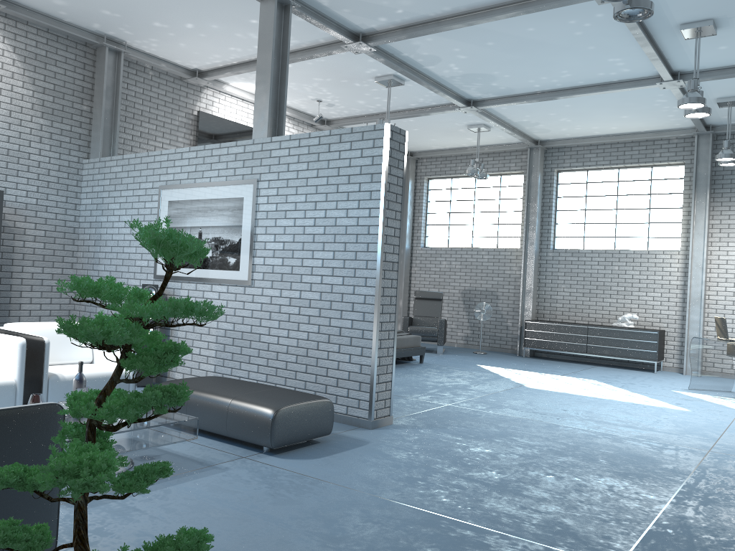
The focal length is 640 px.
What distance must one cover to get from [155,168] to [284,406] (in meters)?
3.81

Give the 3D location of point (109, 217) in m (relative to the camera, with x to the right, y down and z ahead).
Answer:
(-3.01, -0.67, 7.43)

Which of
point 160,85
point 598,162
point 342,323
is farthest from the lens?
point 598,162

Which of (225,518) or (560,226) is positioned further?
(560,226)

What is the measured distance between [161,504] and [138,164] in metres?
4.82

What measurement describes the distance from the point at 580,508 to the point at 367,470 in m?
1.28

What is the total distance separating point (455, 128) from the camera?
11256mm

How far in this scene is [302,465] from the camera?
4.05 meters

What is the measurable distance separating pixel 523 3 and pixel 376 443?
4369 mm

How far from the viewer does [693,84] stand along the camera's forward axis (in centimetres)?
632

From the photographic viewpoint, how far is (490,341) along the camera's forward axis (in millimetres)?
12439

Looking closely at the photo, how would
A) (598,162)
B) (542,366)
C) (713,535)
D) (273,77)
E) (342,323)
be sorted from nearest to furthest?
1. (713,535)
2. (342,323)
3. (273,77)
4. (542,366)
5. (598,162)

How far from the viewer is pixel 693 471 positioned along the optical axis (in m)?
4.46

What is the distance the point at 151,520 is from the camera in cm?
303

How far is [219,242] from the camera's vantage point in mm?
6286

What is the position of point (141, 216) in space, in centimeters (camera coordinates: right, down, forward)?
(-252, -66, 708)

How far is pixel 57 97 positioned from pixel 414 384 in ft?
17.9

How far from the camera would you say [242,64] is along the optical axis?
8.40 meters

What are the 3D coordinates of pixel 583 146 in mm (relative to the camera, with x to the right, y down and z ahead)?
(3915, -2339, 11555)

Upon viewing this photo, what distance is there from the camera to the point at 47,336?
206 inches

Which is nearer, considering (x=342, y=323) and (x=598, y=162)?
(x=342, y=323)

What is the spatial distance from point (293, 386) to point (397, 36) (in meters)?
3.94

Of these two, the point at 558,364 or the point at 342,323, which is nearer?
the point at 342,323
